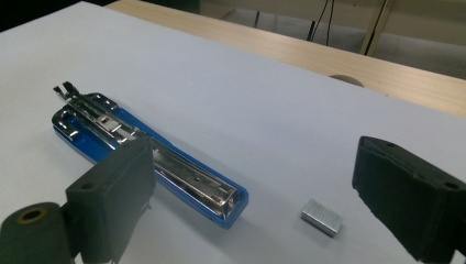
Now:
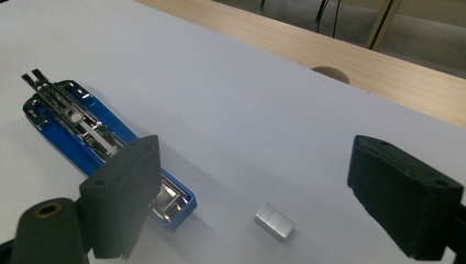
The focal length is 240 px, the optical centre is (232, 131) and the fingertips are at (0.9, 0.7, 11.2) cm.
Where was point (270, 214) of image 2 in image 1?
[317, 210]
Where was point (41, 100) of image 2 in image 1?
[72, 111]
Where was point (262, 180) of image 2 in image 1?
[301, 179]
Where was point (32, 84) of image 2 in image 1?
[63, 95]
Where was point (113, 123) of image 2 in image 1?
[146, 130]
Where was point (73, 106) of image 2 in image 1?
[107, 114]
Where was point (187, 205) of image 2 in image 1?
[240, 201]
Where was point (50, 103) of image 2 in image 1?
[82, 113]
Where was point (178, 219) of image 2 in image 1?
[234, 215]
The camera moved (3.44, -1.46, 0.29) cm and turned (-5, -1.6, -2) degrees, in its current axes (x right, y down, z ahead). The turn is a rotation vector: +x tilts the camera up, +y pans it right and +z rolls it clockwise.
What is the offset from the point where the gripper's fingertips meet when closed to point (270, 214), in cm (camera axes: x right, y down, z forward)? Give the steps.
Match in image 1: (317, 210)
Lens distortion: small
Corrected for the turn = (317, 210) rotated by (5, 1.6, 2) degrees = (320, 191)
Shift in x = 320 - 270 = 50 px
Pixels from centre = 320 - 232 = 88 px
Depth = (focal length * move right - pixels from centre * move ahead) / shift = (240 * 3.44 - 88 * 0.29) / 50 = (825.6 - 25.52) / 50 = 800.08 / 50 = 16.0 cm
Right of the camera = (x - centre x) * depth / focal length = (270 - 232) * 16.0 / 240 = 2.5 cm
Down from the camera = (y - centre y) * depth / focal length = (214 - 131) * 16.0 / 240 = 5.5 cm
Offset = (right, down, depth) - fingertips = (2.5, 5.5, 16.0) - (0.9, 0.7, 11.2) = (1.6, 4.8, 4.8) cm
Between the fingers? no
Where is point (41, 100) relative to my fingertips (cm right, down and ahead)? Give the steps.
Match in image 1: (72, 111)
Lens distortion: small
Corrected for the turn = (72, 111) rotated by (5, 1.6, 2) degrees = (81, 85)
Shift in x = 81 - 41 = 40 px
Pixels from centre = 81 - 232 = -151 px
Depth = (focal length * move right - pixels from centre * move ahead) / shift = (240 * 3.44 - (-151) * 0.29) / 40 = (825.6 - (-43.79)) / 40 = 869.39 / 40 = 21.7 cm
Right of the camera ~ -17.5 cm
Down from the camera ~ -2.8 cm
Offset = (right, down, depth) - fingertips = (-17.5, -2.8, 21.7) - (0.9, 0.7, 11.2) = (-18.4, -3.5, 10.5) cm
Between the fingers? no
